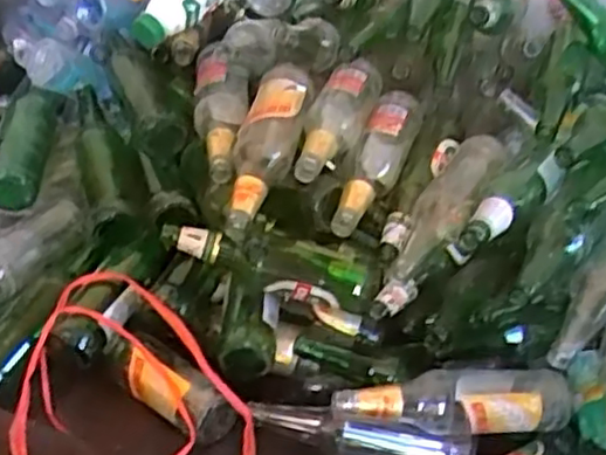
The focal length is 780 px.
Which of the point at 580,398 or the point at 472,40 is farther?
the point at 472,40

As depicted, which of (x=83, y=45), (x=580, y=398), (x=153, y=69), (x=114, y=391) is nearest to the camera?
(x=580, y=398)

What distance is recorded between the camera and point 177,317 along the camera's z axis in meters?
0.915

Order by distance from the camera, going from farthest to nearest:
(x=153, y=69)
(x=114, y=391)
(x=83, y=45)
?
(x=83, y=45), (x=153, y=69), (x=114, y=391)

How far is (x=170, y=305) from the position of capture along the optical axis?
0.926 m

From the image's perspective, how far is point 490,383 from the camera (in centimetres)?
84.0

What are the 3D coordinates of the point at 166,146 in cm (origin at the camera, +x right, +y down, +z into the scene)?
(-17.8, -10.5, 102.9)

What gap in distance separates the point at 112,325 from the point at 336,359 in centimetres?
26.1

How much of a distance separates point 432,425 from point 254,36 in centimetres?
50.8

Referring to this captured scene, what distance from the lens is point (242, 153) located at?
0.902 metres

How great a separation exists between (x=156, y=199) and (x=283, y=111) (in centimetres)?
20.0

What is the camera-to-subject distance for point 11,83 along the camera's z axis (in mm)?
1203

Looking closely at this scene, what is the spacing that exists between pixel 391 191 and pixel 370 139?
0.270ft

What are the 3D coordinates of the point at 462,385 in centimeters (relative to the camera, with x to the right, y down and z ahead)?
(17.3, 17.1, 83.6)

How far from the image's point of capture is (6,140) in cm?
103.7

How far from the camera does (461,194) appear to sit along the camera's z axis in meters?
0.968

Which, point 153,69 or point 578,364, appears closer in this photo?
point 578,364

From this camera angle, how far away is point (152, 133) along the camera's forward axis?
3.333 ft

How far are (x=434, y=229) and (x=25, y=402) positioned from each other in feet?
1.634

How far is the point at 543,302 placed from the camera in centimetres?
89.5

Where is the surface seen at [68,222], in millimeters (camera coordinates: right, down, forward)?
(-297, -6, 1001)

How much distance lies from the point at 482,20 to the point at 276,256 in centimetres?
44.0

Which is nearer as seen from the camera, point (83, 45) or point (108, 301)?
point (108, 301)
